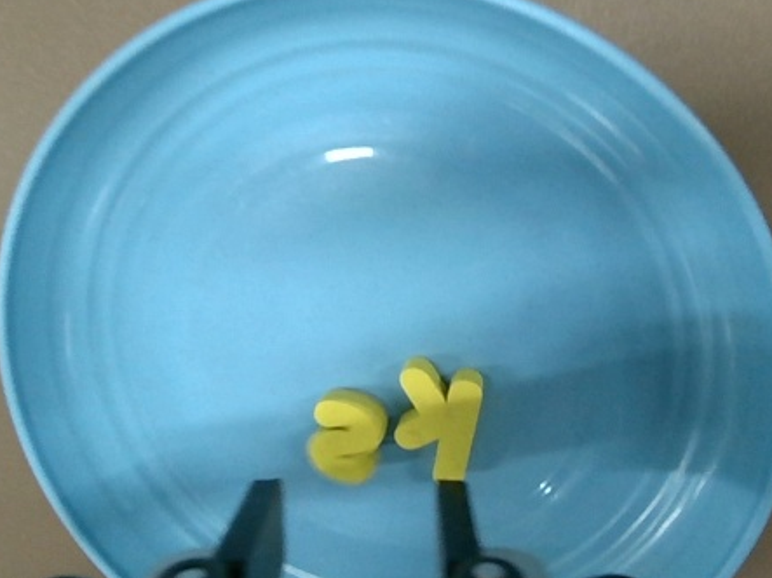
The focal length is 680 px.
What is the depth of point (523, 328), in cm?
17.3
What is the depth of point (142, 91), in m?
0.159
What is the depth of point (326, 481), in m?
0.193
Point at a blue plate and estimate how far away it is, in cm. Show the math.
Location: (361, 187)
Edge pixels: (5, 395), (770, 238)
Size in pixels = sqrt((770 - 5)^2 + (395 - 238)^2) = 781 px
True size: about 19.1 cm
Depth = focal length * true size / size in pixels = 680 * 19.1 / 781 = 16.6 cm
